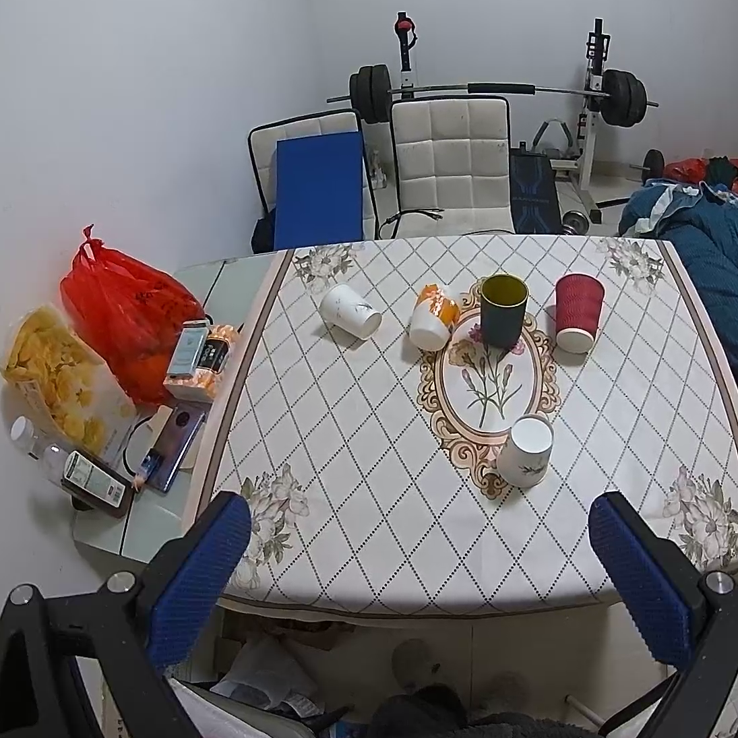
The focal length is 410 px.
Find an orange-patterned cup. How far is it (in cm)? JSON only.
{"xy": [435, 315], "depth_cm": 62.8}
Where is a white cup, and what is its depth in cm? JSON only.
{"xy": [345, 309], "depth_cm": 66.8}
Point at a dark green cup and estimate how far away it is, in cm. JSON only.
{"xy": [502, 290], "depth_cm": 61.7}
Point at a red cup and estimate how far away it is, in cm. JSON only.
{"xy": [581, 293], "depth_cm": 62.2}
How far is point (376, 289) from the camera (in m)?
0.770
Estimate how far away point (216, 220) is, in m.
1.084
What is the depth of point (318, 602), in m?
0.466
